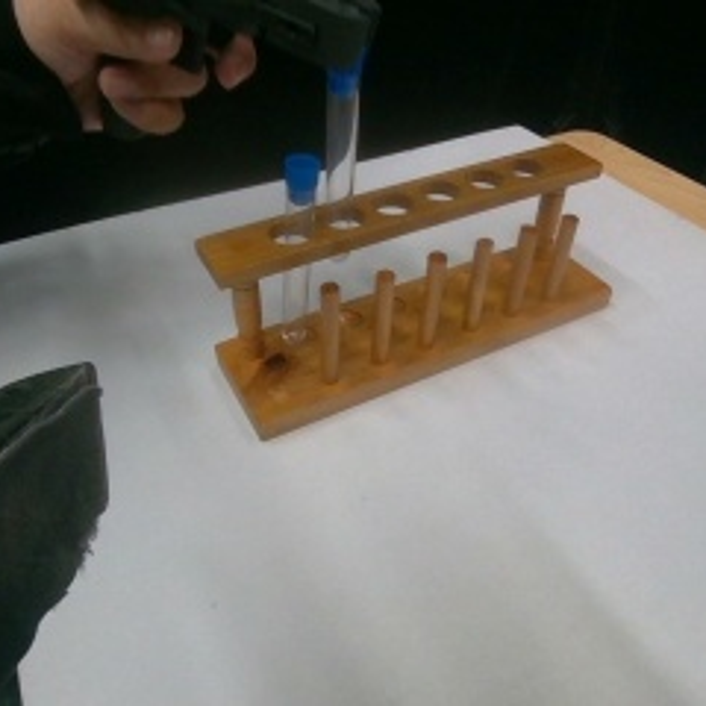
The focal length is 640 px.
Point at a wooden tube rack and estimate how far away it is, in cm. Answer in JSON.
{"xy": [486, 301], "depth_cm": 38.8}
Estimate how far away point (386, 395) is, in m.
0.351
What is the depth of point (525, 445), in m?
0.325
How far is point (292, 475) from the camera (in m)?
0.311
